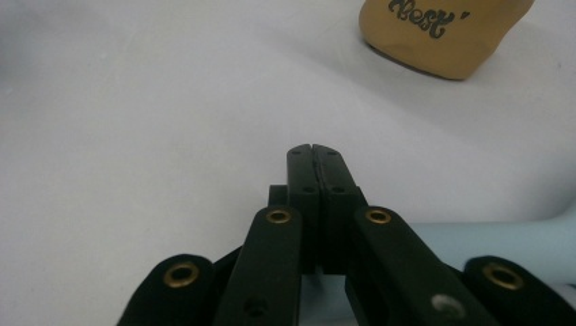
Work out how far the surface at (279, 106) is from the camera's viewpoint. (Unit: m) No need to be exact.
It's about 0.16 m away.
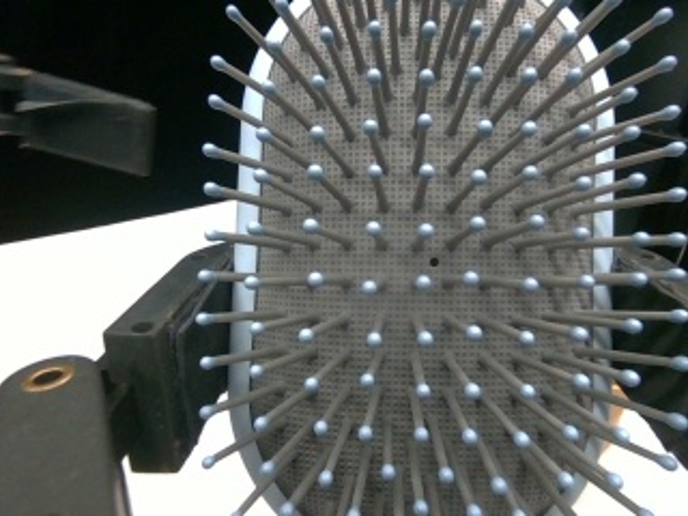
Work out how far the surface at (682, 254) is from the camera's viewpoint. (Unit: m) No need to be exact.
It's about 1.39 m away.
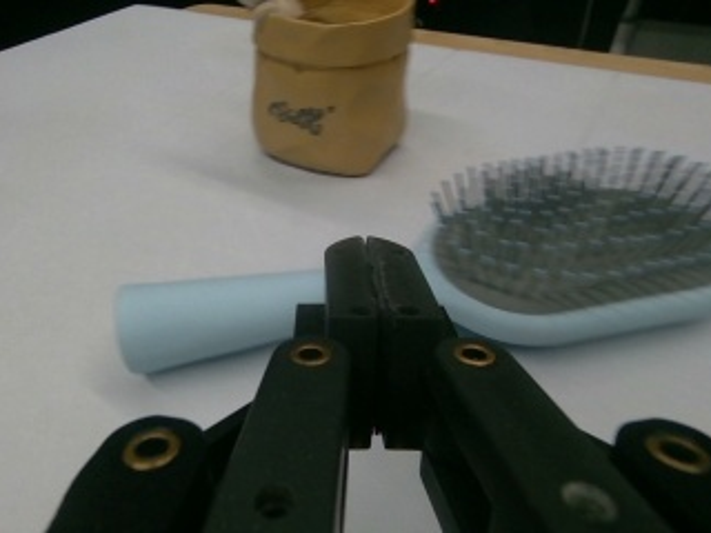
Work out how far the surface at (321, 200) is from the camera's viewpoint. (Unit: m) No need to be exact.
It's about 0.24 m away.
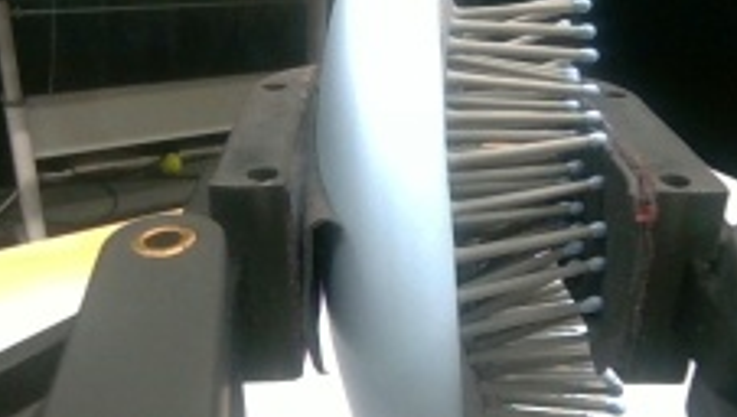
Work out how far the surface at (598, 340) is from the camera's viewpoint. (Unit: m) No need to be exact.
It's about 0.10 m away.
